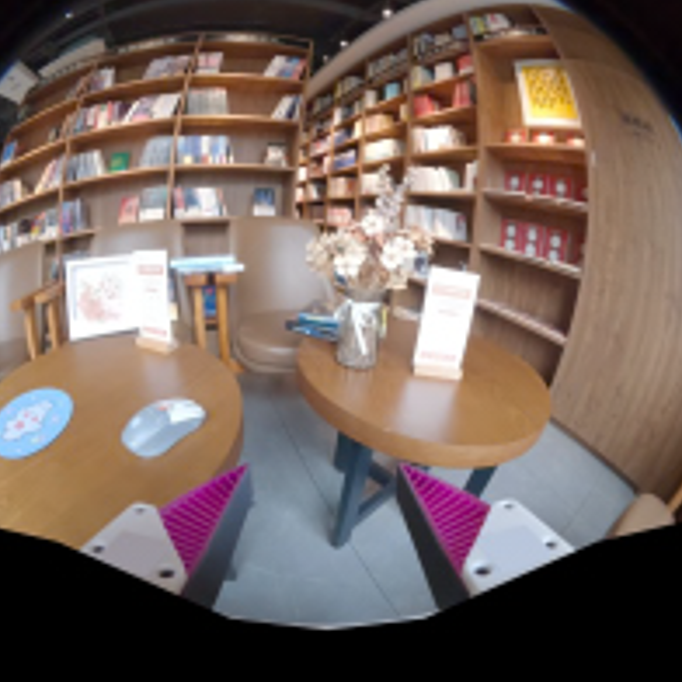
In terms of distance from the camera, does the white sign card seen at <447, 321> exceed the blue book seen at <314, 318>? no
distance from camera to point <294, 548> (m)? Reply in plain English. Approximately 0.698 metres.
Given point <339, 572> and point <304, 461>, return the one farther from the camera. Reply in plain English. The more distant is point <304, 461>.
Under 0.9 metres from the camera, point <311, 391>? yes
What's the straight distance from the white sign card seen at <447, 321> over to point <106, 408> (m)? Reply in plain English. That's roughly 0.631 metres.
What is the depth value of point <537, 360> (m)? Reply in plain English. 1.764 metres or so.
